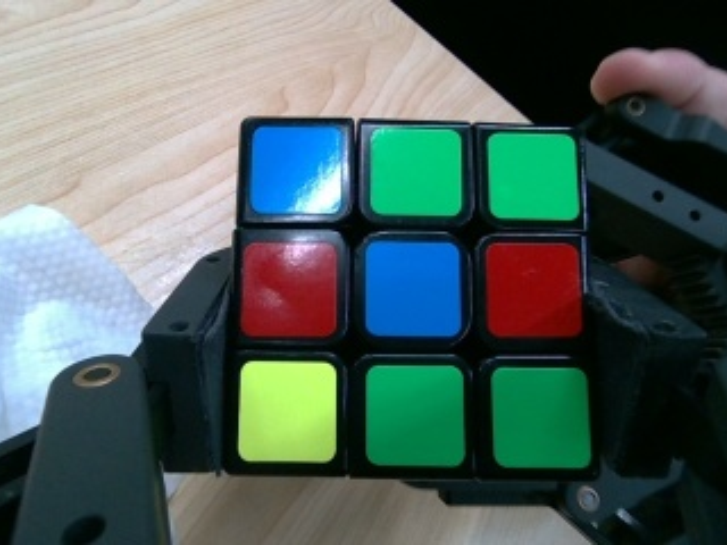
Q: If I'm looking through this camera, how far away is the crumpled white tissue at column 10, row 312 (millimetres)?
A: 148 millimetres.
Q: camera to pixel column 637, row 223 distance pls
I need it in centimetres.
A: 12 centimetres.
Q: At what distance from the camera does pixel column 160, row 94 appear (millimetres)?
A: 235 millimetres.
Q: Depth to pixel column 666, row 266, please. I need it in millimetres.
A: 134 millimetres.
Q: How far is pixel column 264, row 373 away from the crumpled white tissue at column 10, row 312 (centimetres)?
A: 12 centimetres.
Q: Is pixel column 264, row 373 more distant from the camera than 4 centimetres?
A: Yes.
